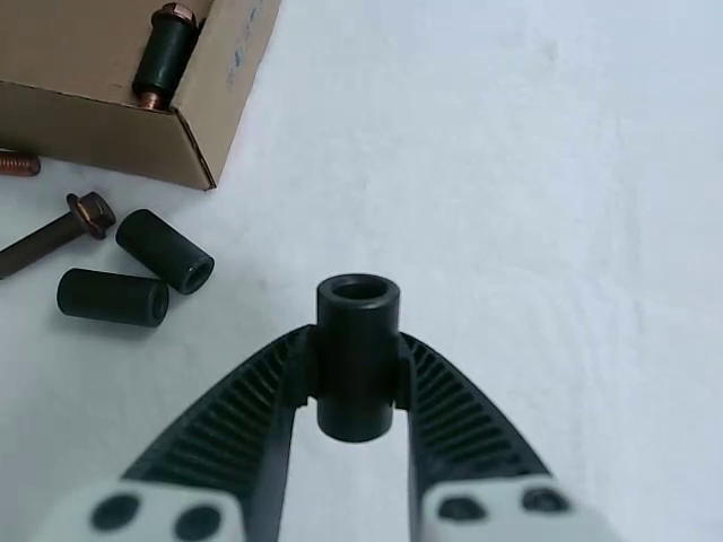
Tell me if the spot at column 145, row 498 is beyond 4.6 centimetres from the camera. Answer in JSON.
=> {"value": true}
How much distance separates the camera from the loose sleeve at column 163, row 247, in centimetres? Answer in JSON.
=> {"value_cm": 19.1}
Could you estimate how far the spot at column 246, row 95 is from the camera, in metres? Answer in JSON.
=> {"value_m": 0.230}
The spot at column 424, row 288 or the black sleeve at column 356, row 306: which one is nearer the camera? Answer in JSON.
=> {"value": "black sleeve at column 356, row 306"}
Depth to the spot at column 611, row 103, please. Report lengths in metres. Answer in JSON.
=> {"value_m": 0.242}
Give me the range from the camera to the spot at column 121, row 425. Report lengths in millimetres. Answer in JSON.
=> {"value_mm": 184}
